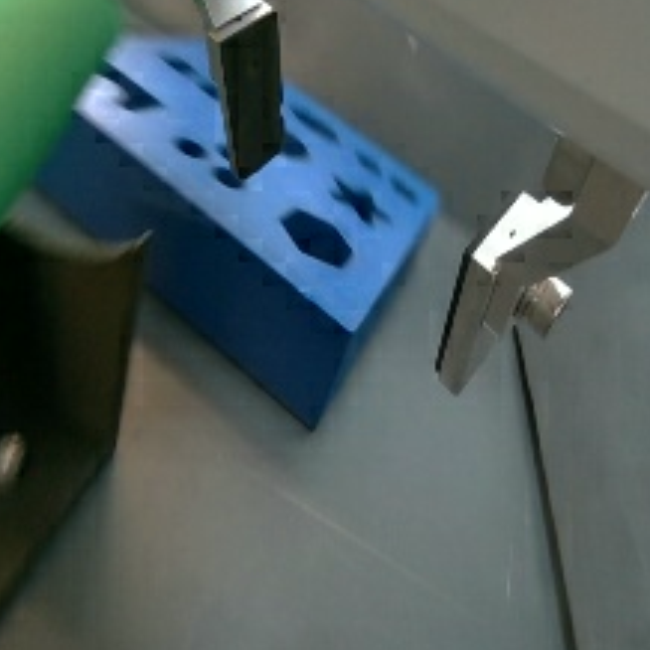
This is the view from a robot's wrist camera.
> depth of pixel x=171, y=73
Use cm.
32.3
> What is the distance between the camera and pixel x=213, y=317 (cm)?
24.0
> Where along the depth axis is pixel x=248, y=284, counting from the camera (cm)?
22.5
